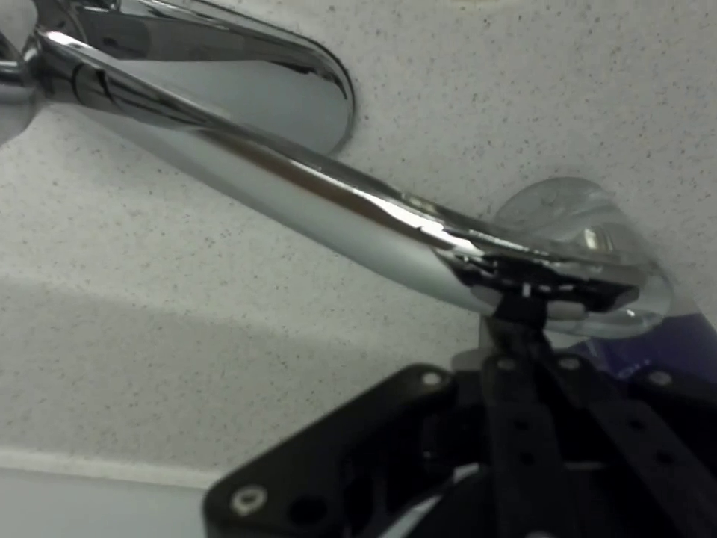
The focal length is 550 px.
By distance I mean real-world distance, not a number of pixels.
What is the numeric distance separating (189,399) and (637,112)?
0.26 m

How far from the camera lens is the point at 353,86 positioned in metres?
0.24

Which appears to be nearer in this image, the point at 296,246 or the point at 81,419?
the point at 81,419

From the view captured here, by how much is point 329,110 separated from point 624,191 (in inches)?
6.35

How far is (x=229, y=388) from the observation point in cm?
29.4

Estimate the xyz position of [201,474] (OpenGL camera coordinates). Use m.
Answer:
(-0.072, -0.094, -0.258)

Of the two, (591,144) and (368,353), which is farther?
(368,353)

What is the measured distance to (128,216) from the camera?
0.28 meters

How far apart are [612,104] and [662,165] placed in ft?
0.16

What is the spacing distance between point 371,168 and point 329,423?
18.1cm

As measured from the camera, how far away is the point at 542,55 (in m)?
0.24

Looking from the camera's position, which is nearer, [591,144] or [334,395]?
[591,144]

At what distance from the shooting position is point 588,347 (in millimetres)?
215

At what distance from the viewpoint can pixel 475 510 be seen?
0.08 m

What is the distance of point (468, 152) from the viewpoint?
26.5 centimetres

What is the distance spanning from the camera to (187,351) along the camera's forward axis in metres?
0.30

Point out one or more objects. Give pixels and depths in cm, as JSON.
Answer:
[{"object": "purple label", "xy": [668, 343], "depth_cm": 20.3}, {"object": "smooth pale gray wall", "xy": [33, 508], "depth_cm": 24.0}]

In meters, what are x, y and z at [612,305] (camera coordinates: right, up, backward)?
(0.068, -0.010, -0.141)
